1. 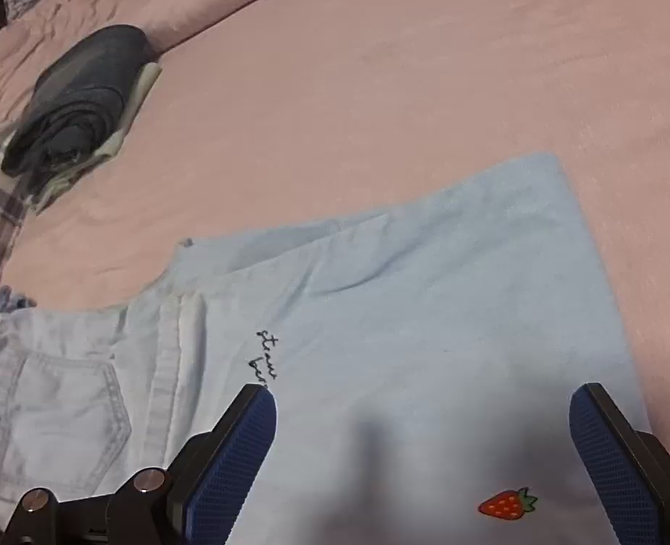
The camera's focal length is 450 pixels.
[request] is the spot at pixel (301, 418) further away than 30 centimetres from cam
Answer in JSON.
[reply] {"answer": false}
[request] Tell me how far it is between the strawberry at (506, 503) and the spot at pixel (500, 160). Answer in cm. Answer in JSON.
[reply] {"answer_cm": 17.3}
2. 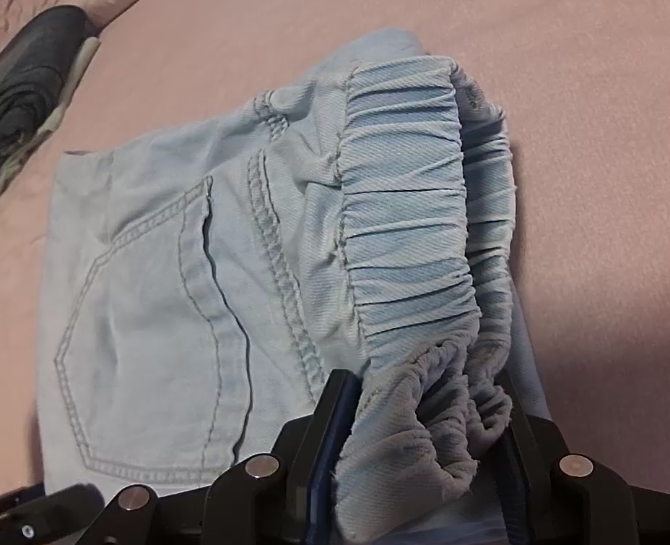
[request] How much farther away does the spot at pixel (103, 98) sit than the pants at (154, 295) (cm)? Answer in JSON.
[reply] {"answer_cm": 23.6}
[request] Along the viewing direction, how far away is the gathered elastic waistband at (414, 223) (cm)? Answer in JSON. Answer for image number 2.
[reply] {"answer_cm": 9.8}
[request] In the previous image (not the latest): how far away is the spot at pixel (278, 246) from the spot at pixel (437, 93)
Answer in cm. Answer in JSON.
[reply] {"answer_cm": 14.5}
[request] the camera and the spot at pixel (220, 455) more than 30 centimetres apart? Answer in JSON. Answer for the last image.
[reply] {"answer": false}
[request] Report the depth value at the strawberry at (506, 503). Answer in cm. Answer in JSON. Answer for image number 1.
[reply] {"answer_cm": 14.6}
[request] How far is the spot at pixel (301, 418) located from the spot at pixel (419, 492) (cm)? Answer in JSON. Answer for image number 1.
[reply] {"answer_cm": 6.9}
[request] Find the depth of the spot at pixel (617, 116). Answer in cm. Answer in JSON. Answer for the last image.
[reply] {"answer_cm": 12.4}
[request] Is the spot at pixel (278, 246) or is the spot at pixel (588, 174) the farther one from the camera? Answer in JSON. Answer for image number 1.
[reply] {"answer": "spot at pixel (278, 246)"}
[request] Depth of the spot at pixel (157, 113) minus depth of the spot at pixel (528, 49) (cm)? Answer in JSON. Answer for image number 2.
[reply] {"answer_cm": 14.6}
